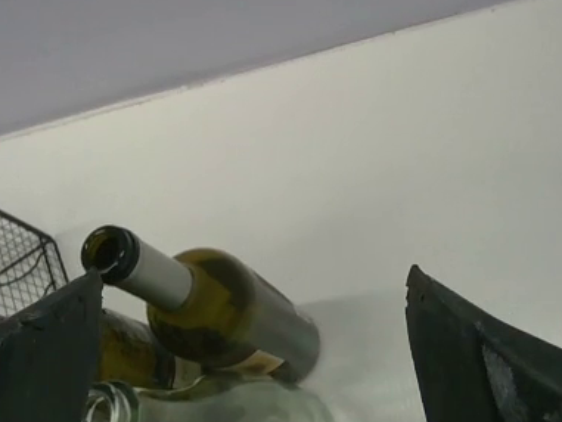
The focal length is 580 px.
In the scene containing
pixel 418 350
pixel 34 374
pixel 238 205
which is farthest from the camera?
pixel 238 205

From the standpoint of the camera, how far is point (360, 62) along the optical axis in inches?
24.82

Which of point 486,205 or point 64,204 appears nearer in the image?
point 486,205

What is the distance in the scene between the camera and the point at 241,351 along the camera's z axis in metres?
0.374

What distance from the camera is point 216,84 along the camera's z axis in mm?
681

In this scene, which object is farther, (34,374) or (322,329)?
(322,329)

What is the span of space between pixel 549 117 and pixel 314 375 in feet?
1.060

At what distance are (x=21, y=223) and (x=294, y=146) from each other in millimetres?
310

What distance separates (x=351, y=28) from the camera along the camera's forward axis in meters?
0.628

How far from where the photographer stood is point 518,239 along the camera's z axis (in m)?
0.508

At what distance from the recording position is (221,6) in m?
0.585

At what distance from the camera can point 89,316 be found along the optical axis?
0.136 metres

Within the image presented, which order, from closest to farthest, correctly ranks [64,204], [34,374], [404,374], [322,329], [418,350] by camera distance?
[34,374] < [418,350] < [404,374] < [322,329] < [64,204]

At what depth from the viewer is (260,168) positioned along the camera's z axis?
61.8cm

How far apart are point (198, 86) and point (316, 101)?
15.2 cm

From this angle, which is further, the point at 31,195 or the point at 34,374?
the point at 31,195

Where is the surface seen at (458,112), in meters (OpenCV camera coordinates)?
(0.175, -0.097, 0.572)

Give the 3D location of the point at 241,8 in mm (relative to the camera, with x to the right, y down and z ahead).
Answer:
(-41, -207, 589)

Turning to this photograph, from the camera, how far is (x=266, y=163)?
61.8 cm

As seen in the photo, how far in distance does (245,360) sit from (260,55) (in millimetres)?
388

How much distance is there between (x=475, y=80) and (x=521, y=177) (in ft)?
0.379

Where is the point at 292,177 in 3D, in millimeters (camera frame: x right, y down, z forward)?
(12, -34, 602)

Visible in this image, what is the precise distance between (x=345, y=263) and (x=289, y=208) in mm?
84
